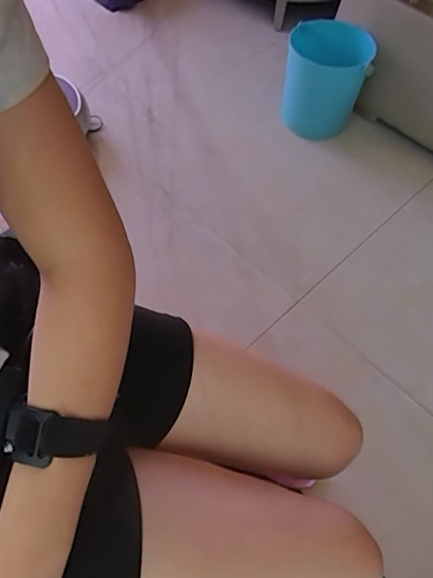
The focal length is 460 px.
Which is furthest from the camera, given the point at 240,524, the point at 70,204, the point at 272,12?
the point at 272,12

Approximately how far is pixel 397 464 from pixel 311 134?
3.172 ft

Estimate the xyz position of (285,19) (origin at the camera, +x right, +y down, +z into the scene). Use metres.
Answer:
(0.259, -1.014, 1.721)

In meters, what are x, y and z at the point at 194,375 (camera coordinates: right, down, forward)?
(-0.021, 0.085, 0.454)

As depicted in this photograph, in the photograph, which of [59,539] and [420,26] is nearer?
[59,539]

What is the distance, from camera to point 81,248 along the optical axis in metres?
0.299

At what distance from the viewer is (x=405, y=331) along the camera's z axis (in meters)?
1.105

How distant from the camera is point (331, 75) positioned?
4.063ft

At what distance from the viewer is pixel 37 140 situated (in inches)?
10.60

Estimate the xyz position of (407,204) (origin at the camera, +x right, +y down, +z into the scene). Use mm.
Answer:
(538, -239, 1290)

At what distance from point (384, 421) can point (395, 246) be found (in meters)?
0.473

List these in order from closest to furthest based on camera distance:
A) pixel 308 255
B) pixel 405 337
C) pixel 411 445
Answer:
pixel 411 445, pixel 405 337, pixel 308 255

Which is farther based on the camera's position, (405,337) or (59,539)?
(405,337)

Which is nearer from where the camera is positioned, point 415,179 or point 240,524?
point 240,524

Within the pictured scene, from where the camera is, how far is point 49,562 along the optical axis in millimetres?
298

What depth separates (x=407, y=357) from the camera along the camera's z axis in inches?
42.27

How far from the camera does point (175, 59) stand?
76.33 inches

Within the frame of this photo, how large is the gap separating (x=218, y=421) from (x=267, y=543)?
0.376 feet

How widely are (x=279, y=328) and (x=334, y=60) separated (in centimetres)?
73.1

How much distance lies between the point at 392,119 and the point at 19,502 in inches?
56.41

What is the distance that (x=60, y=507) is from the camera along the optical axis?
30.1cm

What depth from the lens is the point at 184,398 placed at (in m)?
0.447

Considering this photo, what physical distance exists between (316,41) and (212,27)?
79.3 centimetres
